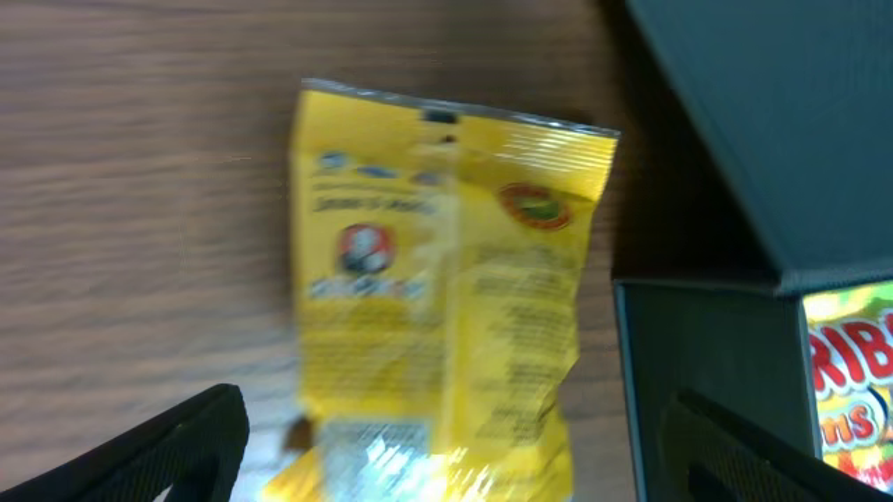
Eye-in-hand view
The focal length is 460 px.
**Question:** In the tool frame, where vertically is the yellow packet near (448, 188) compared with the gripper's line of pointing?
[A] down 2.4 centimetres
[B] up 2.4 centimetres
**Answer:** [B]

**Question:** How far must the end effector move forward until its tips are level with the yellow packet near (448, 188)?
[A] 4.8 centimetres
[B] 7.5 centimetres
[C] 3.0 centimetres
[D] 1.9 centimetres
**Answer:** [B]

